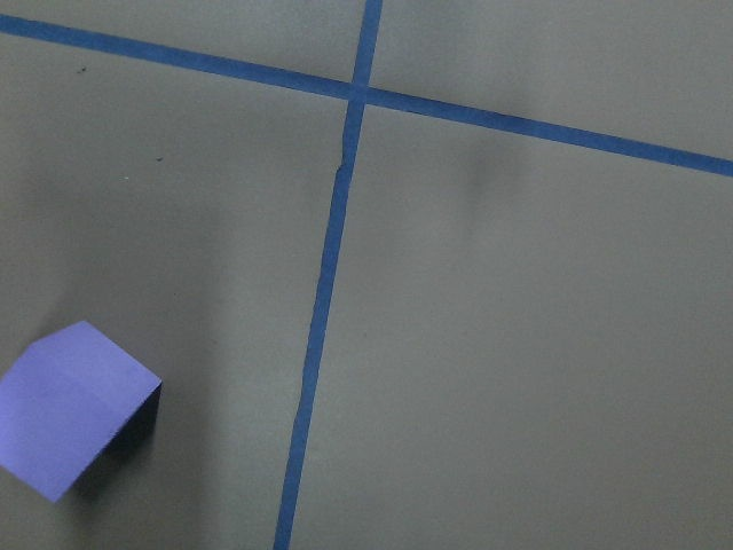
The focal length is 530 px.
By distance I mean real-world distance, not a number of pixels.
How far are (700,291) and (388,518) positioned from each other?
10.17 inches

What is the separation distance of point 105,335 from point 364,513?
7.93 inches

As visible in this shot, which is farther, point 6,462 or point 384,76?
point 384,76

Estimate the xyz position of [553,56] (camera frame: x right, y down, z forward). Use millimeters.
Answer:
(115, -134, 328)

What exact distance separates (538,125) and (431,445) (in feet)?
0.712

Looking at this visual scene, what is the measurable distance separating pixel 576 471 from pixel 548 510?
1.31 inches

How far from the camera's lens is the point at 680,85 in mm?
337

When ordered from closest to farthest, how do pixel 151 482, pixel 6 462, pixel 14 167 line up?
1. pixel 6 462
2. pixel 14 167
3. pixel 151 482

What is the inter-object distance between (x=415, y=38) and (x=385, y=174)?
83 millimetres

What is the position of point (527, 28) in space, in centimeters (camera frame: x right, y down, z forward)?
(9.8, -15.0, 32.4)

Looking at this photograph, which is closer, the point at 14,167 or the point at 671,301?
the point at 14,167

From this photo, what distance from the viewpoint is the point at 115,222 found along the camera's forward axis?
12.42 inches

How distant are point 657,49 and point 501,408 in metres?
0.250

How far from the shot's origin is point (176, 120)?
31.2 cm

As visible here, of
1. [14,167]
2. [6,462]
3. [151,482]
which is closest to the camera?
[6,462]

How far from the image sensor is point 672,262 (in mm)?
351

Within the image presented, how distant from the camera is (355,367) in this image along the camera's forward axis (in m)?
0.339

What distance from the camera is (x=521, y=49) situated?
0.326 metres

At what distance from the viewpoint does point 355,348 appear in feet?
1.109

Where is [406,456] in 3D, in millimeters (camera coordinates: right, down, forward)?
(25, 121, 349)

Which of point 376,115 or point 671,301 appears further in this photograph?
point 671,301

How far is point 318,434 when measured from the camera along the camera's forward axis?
34.2 centimetres

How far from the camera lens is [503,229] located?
33.8 cm
